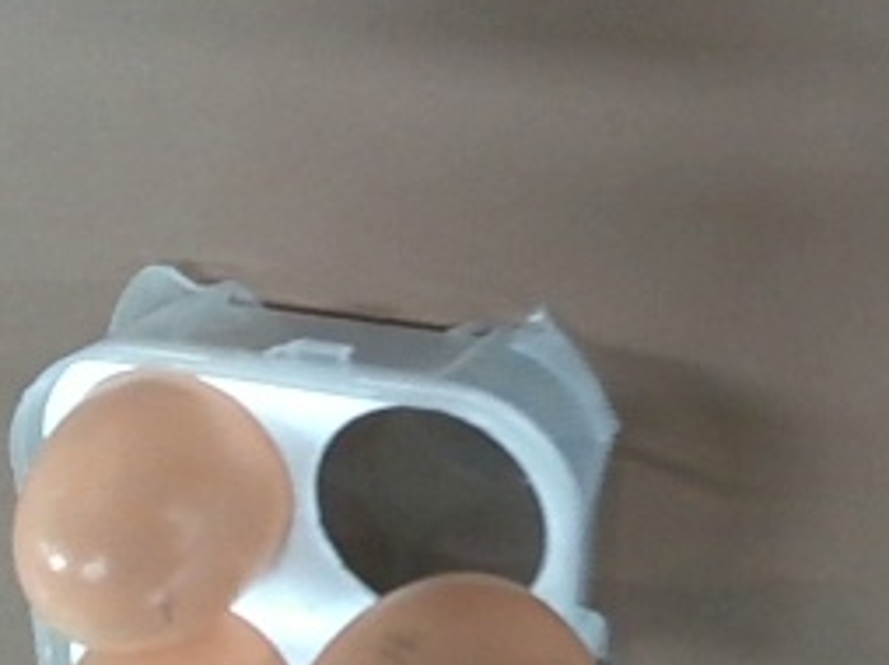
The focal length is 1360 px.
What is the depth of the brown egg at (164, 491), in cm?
20.9
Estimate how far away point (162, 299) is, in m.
0.255
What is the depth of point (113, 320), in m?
0.264
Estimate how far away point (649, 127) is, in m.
0.225
